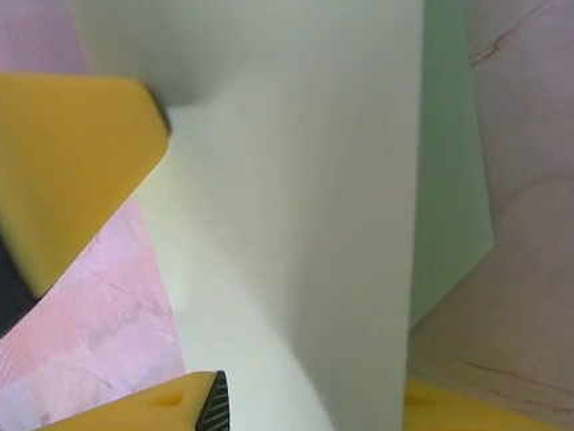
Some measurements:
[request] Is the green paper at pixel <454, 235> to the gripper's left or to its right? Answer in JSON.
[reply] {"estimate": "right"}
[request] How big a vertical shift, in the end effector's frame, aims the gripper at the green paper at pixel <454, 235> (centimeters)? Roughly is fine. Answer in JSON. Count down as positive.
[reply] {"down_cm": -3}
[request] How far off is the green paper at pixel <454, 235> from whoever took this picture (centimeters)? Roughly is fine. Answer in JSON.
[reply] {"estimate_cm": 8}
